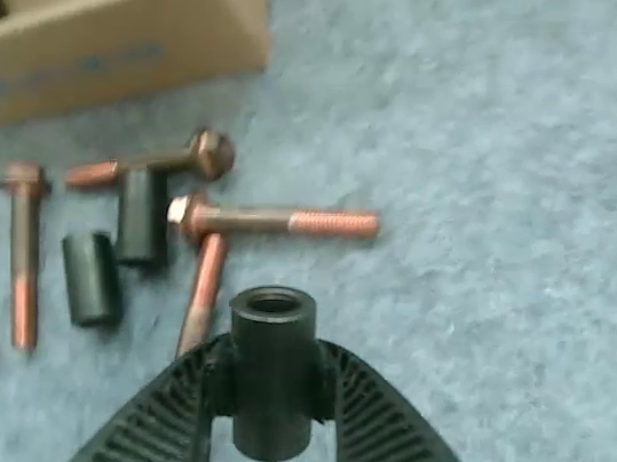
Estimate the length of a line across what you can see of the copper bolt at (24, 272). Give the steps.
Physical size ≈ 7.6 cm
Endpoints: (24, 164), (24, 350)
Size in the image = 350 - 164 = 186 px
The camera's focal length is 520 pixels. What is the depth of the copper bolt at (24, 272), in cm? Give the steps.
Distance from the camera = focal length * physical size / size in the image = 520 * 7.6 / 186 = 21.2 cm
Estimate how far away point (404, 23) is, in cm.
19.3
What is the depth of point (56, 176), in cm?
22.5
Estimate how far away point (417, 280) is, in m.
0.173
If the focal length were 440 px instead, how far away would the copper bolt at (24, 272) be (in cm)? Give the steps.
Distance from the camera = focal length * physical size / size in the image = 440 * 7.6 / 186 = 18.0 cm
